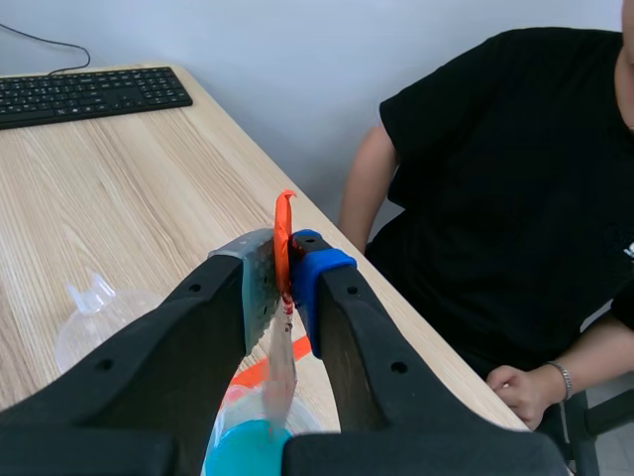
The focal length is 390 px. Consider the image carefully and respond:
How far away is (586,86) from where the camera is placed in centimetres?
49.9

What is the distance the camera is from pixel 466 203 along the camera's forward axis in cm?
61.3

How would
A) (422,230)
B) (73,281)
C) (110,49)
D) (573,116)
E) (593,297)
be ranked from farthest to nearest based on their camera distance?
(110,49), (422,230), (593,297), (573,116), (73,281)

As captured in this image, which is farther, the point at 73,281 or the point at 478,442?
the point at 73,281

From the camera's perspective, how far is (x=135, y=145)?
1.983 feet

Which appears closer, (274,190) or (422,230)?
(274,190)

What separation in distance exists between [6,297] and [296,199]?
1.236ft

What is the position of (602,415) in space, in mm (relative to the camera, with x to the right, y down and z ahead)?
(791, 506, 1080)

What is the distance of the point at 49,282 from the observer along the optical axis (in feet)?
1.39

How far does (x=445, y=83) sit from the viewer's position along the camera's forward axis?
593 mm

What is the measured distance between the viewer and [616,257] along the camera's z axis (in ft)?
1.72

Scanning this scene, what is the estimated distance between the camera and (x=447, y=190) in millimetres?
634

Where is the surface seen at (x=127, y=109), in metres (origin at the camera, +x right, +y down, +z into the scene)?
(-0.329, -0.213, 0.646)

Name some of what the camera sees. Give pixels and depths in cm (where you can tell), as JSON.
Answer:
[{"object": "strip", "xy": [280, 367]}, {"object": "blue cup", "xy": [243, 451], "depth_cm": 33.4}]

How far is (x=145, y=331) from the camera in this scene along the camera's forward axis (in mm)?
70

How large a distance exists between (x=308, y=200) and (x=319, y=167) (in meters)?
0.36

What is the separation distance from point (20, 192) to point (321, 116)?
56.9 cm

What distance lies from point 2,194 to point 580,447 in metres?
1.37
